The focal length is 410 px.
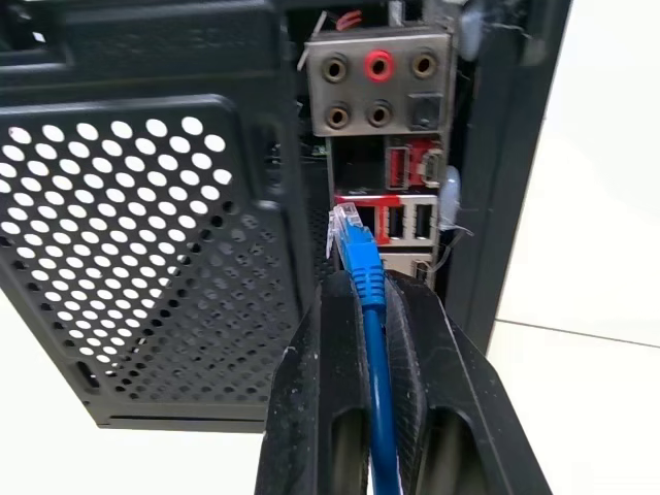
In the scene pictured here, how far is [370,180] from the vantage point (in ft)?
0.406

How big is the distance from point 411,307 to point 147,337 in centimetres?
13.2

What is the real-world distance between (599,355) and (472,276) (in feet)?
0.447

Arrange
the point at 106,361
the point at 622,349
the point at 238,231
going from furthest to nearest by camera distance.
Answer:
the point at 622,349 → the point at 106,361 → the point at 238,231

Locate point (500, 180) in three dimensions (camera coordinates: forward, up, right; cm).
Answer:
(11.8, 2.0, 5.1)

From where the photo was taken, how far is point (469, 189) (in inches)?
4.76

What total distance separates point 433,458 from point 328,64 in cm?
9.1

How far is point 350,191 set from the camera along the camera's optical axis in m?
0.126

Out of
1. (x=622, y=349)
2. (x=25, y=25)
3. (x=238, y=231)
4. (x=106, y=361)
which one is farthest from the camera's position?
(x=622, y=349)

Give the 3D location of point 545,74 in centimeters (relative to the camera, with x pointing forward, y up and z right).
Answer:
(10.1, 4.3, 5.5)

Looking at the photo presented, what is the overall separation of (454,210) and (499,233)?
0.017 meters

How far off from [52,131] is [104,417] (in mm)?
153

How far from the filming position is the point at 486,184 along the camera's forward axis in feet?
0.391

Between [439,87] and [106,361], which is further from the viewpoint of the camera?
[106,361]

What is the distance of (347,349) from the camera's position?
0.214 feet

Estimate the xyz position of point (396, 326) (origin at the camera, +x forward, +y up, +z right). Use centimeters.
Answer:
(7.4, -1.4, 1.3)

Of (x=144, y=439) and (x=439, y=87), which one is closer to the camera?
(x=439, y=87)

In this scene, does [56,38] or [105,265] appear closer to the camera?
[56,38]

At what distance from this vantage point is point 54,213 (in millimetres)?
133

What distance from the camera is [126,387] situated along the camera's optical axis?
18.7cm

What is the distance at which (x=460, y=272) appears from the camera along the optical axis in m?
0.138

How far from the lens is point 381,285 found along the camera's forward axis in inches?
3.42
